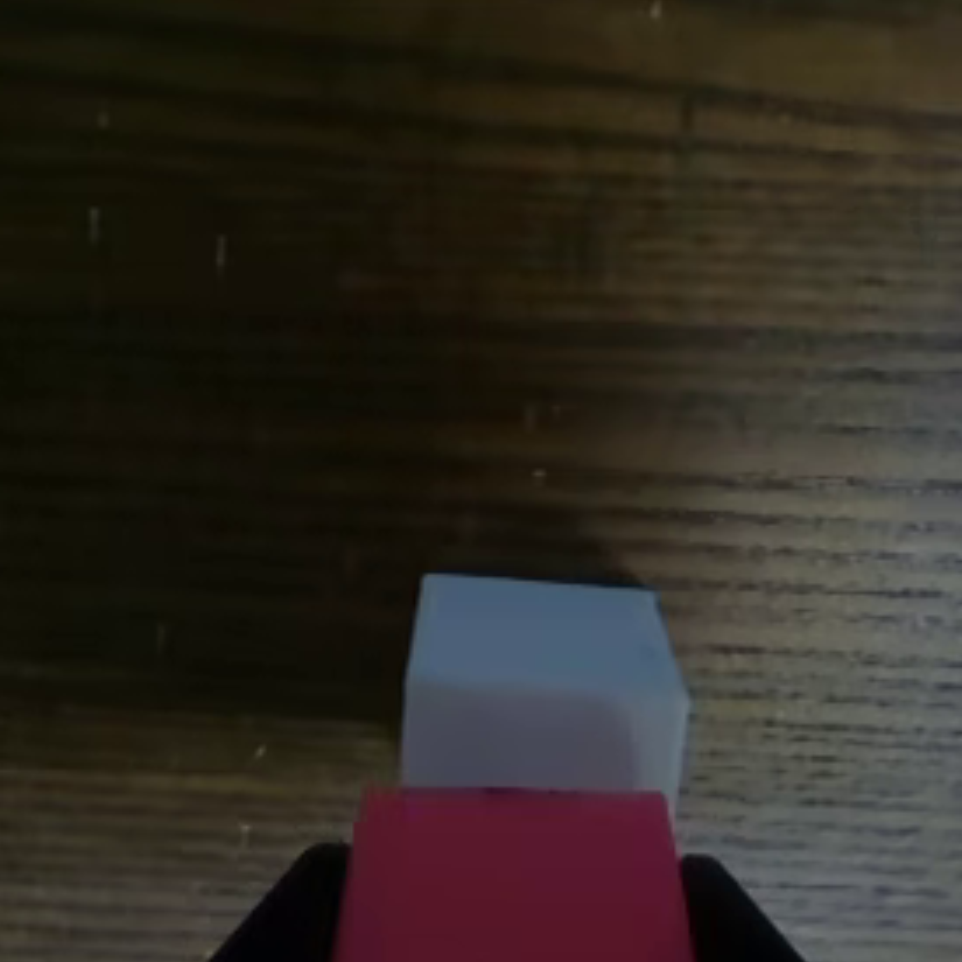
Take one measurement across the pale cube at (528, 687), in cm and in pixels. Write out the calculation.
Actual span ≈ 2.6 cm
Edges: (407, 676), (686, 702)
Apparent span = √((686 − 407)² + (702 − 676)²) = 280 px
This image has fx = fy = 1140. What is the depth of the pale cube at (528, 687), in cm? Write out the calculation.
Distance from the camera = focal length × actual span ÷ apparent span = 1140 × 2.6 ÷ 280 = 10.6 cm
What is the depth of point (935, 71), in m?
0.112
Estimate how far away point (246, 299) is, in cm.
11.8
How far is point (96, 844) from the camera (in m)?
0.135
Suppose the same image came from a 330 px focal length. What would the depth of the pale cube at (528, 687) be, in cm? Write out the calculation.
Distance from the camera = focal length × actual span ÷ apparent span = 330 × 2.6 ÷ 280 = 3.1 cm
